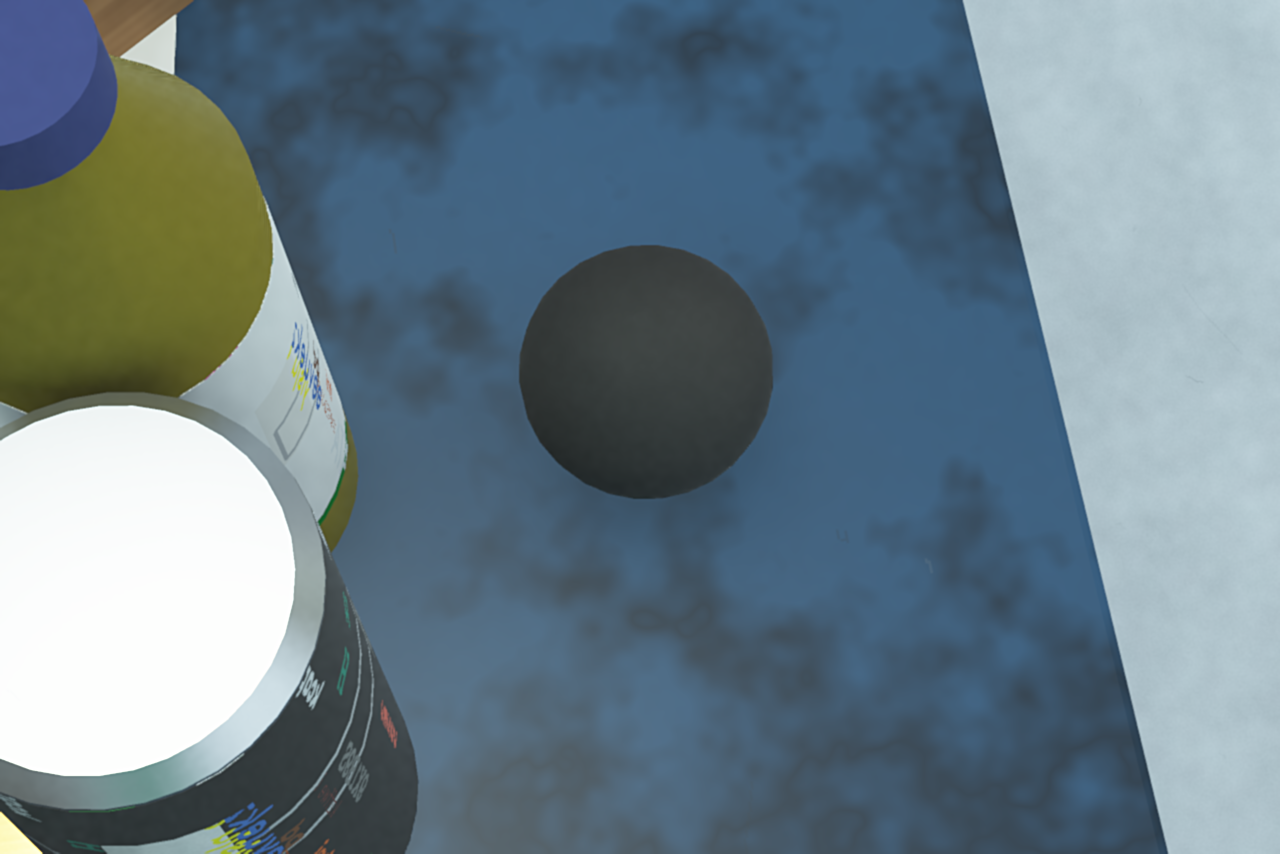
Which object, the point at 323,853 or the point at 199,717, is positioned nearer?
the point at 199,717

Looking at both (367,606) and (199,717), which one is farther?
(367,606)

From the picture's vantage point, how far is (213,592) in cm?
41.4

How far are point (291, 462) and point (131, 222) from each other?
0.09 metres

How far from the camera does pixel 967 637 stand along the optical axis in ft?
1.75

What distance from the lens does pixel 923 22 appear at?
1.920ft

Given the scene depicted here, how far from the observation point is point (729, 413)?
514mm

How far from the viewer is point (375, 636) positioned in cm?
53.9

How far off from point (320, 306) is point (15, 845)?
0.12 m

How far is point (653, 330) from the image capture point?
0.51 m

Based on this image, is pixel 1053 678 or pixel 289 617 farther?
pixel 1053 678

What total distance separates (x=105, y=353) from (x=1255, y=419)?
93.5cm

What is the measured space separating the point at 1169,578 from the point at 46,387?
0.89 meters

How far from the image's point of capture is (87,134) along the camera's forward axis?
0.40m

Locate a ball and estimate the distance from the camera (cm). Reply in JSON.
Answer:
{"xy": [646, 371], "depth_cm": 50.7}

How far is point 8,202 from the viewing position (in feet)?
1.35

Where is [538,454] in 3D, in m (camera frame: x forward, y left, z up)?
(0.552, 0.020, -0.005)

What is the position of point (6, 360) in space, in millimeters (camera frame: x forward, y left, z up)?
(434, 98, 10)
